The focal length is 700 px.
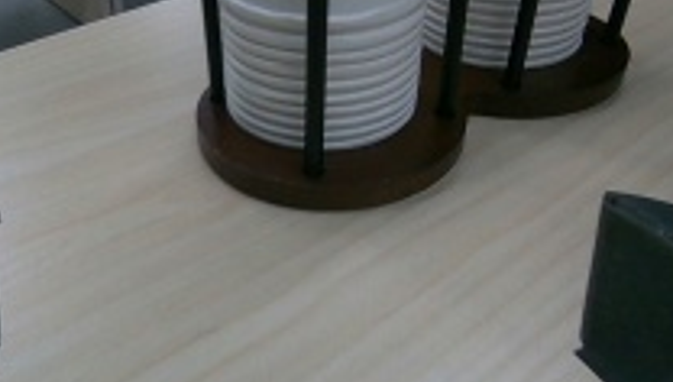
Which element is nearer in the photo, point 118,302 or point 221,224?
point 118,302

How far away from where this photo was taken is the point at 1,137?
284mm

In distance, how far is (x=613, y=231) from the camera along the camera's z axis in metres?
0.094

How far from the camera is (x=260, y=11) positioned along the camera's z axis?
23.5 centimetres

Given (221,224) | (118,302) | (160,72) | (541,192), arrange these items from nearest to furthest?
(118,302)
(221,224)
(541,192)
(160,72)

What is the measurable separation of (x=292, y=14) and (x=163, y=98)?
10.4 centimetres

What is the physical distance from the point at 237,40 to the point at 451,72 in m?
0.082

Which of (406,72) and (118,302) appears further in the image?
(406,72)

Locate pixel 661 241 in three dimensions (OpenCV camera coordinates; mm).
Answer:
(37, 6, 87)

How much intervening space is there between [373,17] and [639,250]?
0.524 feet

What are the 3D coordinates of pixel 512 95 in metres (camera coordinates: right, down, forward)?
(0.070, -0.039, 0.298)

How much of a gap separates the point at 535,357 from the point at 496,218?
6.0 centimetres

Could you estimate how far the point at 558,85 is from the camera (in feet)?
0.997

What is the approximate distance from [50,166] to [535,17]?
7.83 inches

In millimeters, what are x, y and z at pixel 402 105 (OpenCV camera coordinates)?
(24, -32, 266)

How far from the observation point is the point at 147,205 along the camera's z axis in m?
0.250

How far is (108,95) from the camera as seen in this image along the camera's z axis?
31.3 cm

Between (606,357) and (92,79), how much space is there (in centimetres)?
28.4

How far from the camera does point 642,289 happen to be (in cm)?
9.0

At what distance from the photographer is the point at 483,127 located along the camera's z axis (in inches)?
11.72

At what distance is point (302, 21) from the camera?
0.230 m

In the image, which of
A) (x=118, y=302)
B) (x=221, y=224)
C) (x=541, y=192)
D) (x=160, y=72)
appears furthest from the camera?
(x=160, y=72)

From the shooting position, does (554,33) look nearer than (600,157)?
No
